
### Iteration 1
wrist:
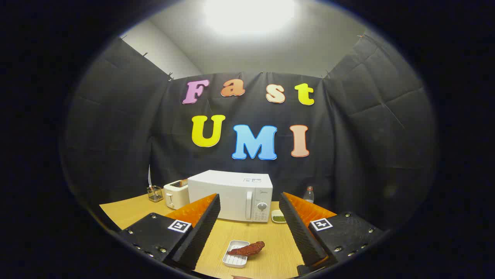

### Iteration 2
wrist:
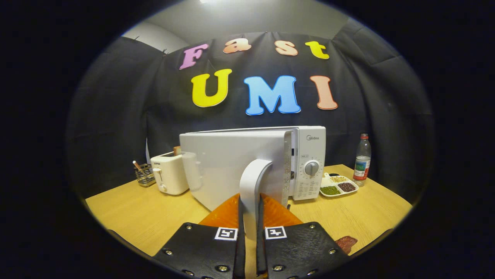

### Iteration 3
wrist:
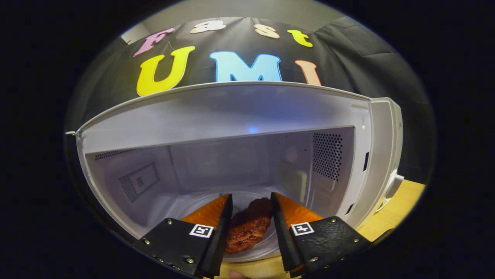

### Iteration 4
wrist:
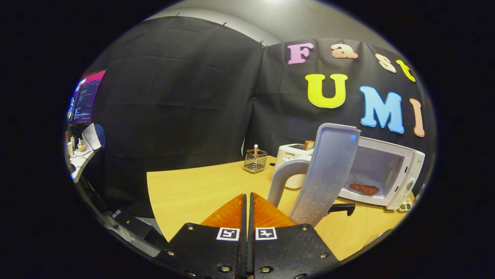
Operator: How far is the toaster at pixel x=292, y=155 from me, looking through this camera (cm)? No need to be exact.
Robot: 40 centimetres
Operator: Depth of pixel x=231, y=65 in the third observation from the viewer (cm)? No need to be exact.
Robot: 44 centimetres
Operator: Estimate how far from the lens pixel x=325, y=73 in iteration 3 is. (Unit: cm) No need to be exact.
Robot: 57 centimetres
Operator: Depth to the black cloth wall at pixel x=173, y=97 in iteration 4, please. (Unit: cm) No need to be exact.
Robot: 64 centimetres
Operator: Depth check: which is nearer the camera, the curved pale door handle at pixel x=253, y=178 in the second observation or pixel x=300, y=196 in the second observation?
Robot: the curved pale door handle at pixel x=253, y=178 in the second observation
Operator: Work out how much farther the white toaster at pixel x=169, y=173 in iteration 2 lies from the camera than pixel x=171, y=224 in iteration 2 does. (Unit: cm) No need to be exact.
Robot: 13 centimetres
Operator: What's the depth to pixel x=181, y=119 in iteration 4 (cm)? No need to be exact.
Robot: 71 centimetres
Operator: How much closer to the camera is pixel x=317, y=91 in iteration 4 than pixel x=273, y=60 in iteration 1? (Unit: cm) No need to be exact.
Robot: 134 centimetres
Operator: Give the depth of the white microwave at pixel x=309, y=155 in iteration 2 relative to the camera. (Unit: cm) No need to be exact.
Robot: 28 centimetres
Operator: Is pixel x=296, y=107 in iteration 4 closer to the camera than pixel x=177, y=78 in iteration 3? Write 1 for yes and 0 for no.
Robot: 0
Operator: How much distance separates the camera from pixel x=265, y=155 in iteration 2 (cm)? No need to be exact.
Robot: 13 centimetres
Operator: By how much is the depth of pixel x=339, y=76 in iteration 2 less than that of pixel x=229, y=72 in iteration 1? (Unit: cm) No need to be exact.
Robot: 51 centimetres
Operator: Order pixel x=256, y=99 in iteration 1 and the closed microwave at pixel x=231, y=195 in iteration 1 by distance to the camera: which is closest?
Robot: the closed microwave at pixel x=231, y=195 in iteration 1
